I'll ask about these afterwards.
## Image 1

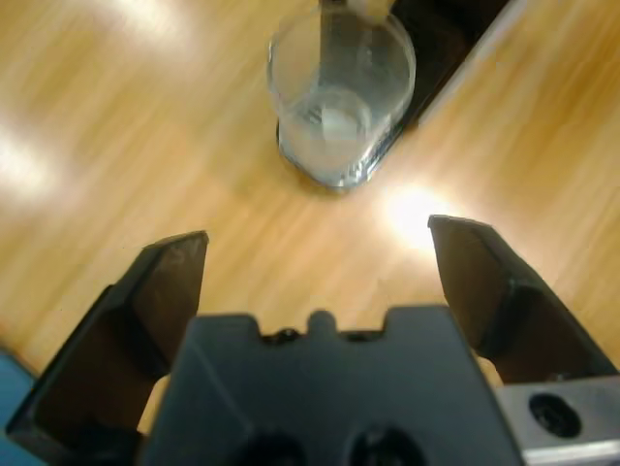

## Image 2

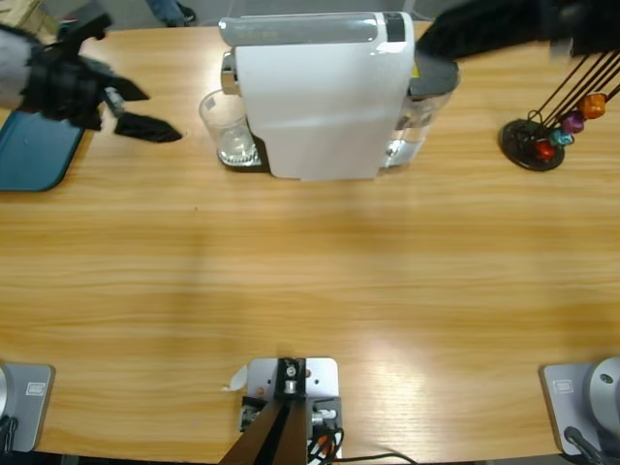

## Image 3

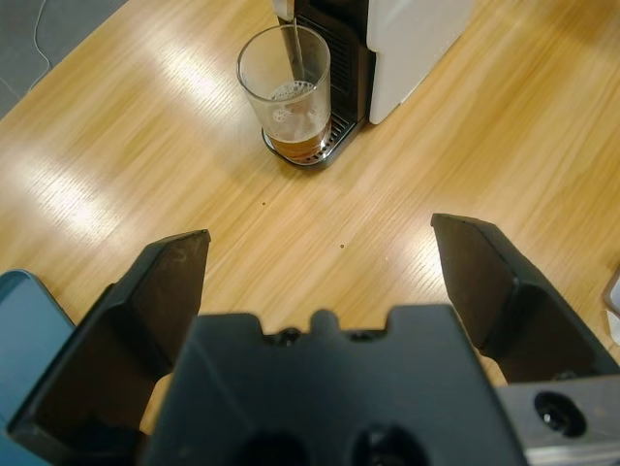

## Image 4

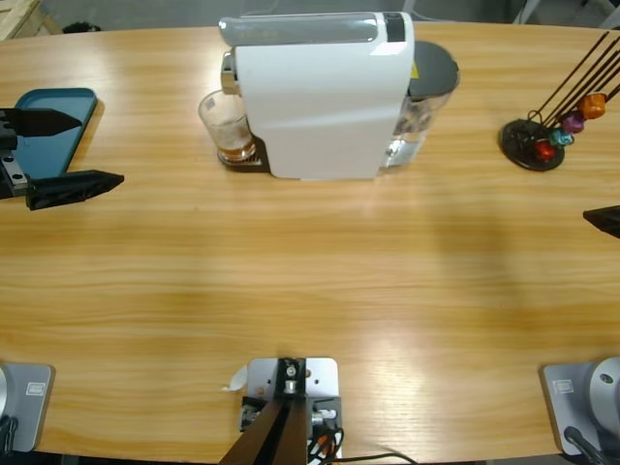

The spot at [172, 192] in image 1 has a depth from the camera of 24.2 cm.
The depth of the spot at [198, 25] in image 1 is 24.7 cm.
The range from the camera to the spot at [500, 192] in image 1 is 25.1 cm.
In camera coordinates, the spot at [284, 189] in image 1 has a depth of 24.5 cm.
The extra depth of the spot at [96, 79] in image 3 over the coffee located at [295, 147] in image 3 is 10.1 cm.
